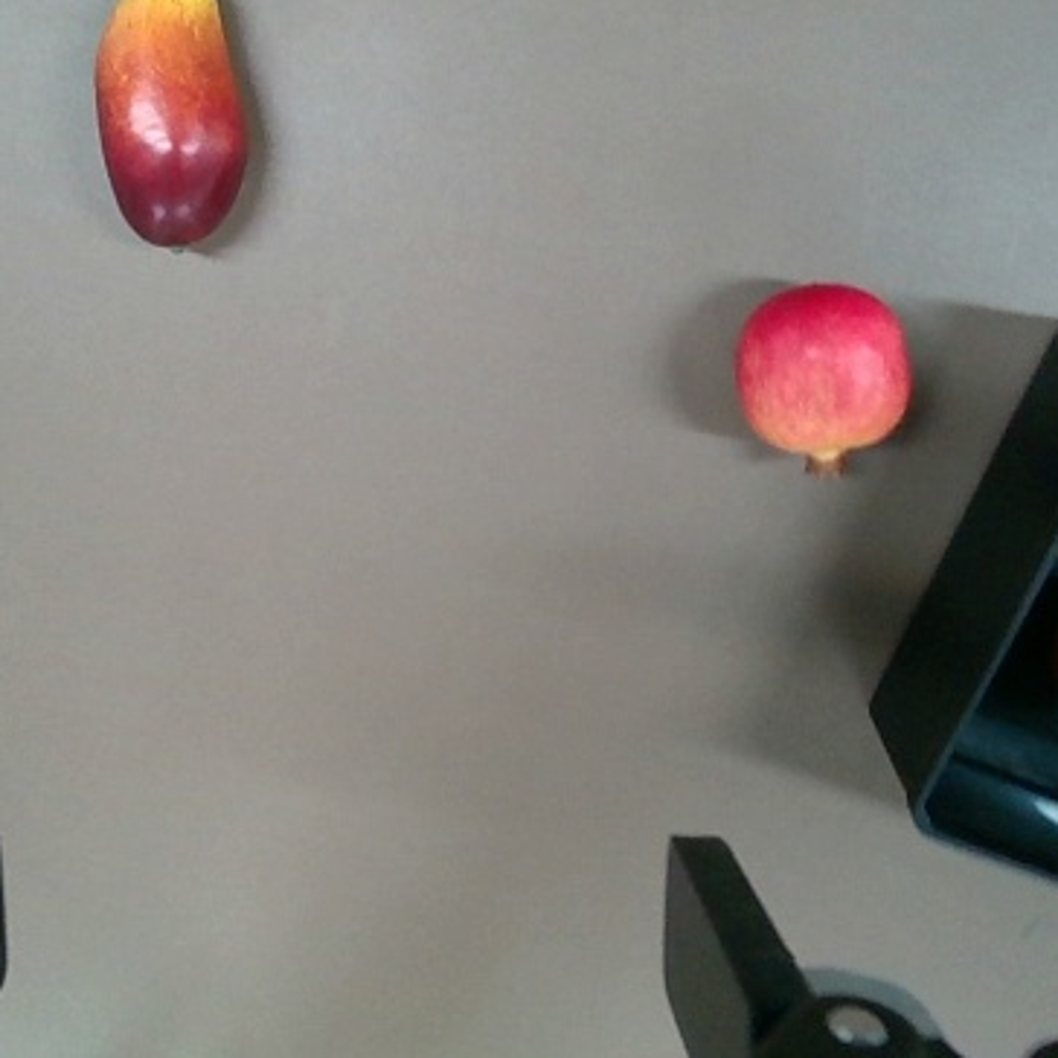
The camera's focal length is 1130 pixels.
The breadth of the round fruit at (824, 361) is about 7.6 cm.
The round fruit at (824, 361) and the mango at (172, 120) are 30.2 cm apart.
